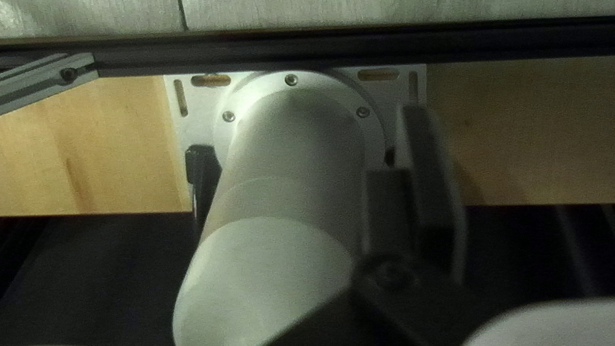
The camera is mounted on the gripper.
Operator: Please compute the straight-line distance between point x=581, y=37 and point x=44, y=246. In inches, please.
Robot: About 29.7 in.
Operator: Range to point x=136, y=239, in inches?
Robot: About 38.0 in.
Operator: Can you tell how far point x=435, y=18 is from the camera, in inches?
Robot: About 18.9 in.
